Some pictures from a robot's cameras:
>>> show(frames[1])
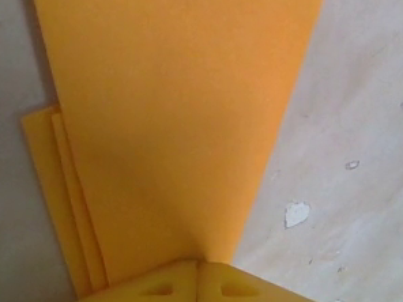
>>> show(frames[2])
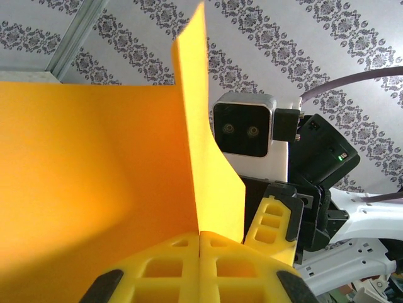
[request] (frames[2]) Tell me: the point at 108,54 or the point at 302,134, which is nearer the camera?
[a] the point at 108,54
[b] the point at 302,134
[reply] [b] the point at 302,134
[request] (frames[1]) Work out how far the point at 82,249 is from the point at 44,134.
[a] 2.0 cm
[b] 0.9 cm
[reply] [a] 2.0 cm
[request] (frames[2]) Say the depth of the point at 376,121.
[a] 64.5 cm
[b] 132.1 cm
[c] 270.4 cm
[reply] [a] 64.5 cm
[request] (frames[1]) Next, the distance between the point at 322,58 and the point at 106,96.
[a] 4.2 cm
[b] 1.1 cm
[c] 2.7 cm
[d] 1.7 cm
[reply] [a] 4.2 cm
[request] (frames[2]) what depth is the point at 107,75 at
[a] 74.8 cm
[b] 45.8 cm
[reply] [a] 74.8 cm
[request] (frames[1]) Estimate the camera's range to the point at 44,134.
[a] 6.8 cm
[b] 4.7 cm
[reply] [a] 6.8 cm
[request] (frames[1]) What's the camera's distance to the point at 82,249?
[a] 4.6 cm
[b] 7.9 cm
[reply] [b] 7.9 cm
